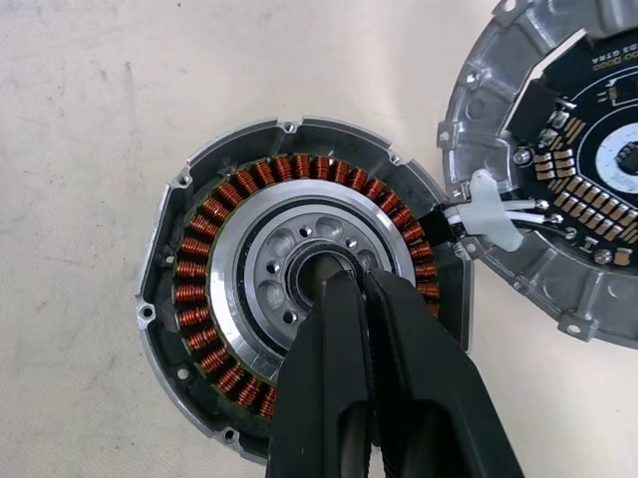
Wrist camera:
Work out how far the ribbed silver-grey lid at column 558, row 270 is from the camera's viewpoint. [centimeters]
10.6 centimetres
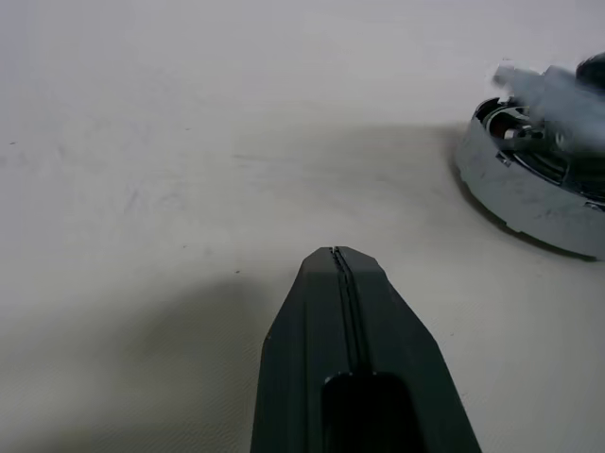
Work out how far point column 241, row 135 is from the camera's viewpoint. [centimeters]
18.5 centimetres
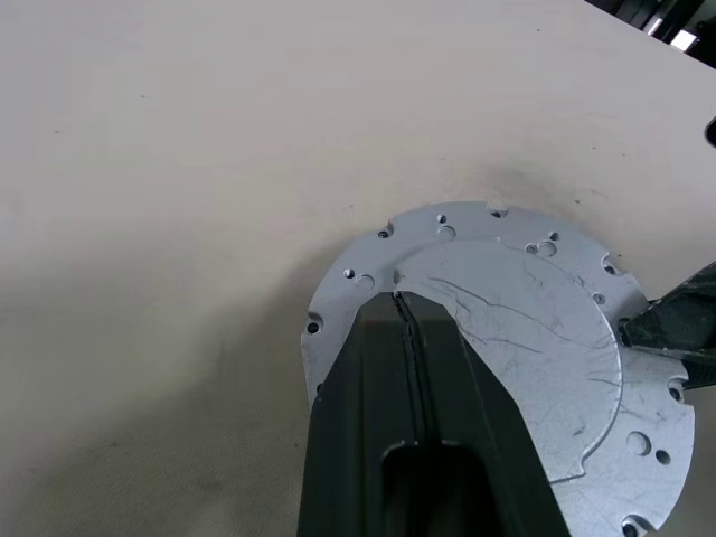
Work out how far the smooth silver-grey metal lid at column 503, row 337 is from the camera's viewpoint. [centimeters]
10.5 centimetres
